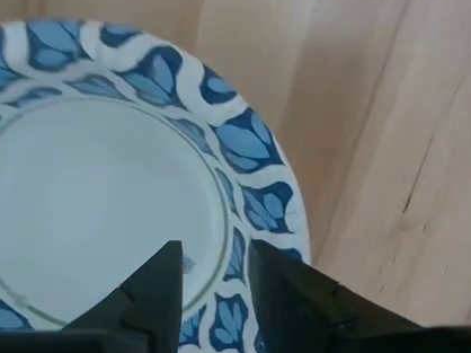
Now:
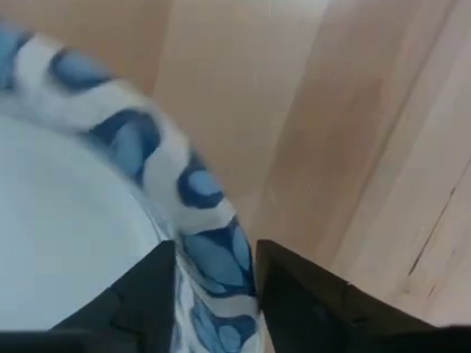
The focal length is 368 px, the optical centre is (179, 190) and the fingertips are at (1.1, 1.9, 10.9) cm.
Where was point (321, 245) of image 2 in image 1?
[329, 185]
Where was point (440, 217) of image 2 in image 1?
[423, 161]
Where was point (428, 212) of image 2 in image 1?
[414, 157]
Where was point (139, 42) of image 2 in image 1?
[181, 22]
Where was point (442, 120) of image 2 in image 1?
[416, 80]
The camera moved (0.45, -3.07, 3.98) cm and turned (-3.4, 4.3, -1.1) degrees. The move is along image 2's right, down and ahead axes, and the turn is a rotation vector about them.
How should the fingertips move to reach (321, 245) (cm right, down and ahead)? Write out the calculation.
Match in image 1: (329, 185)
Lens distortion: small
With the camera's turn undone = (329, 185) rotated by (3.4, -4.3, 1.1) degrees = (298, 166)
Shift in y = 166 - 245 = -79 px
Pixels from centre = 166 - 190 = -24 px
Depth = (focal length * move down - pixels from centre * move ahead) / shift = (368 * (-3.07) - (-24) * 3.98) / (-79) = (-1129.76 - (-95.52)) / (-79) = -1034.24 / (-79) = 13.1 cm
Right of the camera = (x - centre x) * depth / focal length = (321 - 179) * 13.1 / 368 = 5.1 cm
Down from the camera = (y - centre y) * depth / focal length = (245 - 190) * 13.1 / 368 = 2.0 cm
Offset = (right, down, depth) - fingertips = (5.1, 2.0, 13.1) - (1.1, 1.9, 10.9) = (4.0, 0.1, 2.2) cm
Between the fingers? no
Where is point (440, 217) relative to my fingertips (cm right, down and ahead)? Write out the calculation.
Match in image 1: (423, 161)
Lens distortion: small
With the camera's turn undone = (423, 161) rotated by (3.4, -4.3, 1.1) degrees = (387, 145)
Shift in y = 145 - 217 = -72 px
Pixels from centre = 145 - 190 = -45 px
Depth = (focal length * move down - pixels from centre * move ahead) / shift = (368 * (-3.07) - (-45) * 3.98) / (-72) = (-1129.76 - (-179.1)) / (-72) = -950.66 / (-72) = 13.2 cm
Right of the camera = (x - centre x) * depth / focal length = (440 - 179) * 13.2 / 368 = 9.4 cm
Down from the camera = (y - centre y) * depth / focal length = (217 - 190) * 13.2 / 368 = 1.0 cm
Offset = (right, down, depth) - fingertips = (9.4, 1.0, 13.2) - (1.1, 1.9, 10.9) = (8.3, -0.9, 2.3) cm
Between the fingers? no
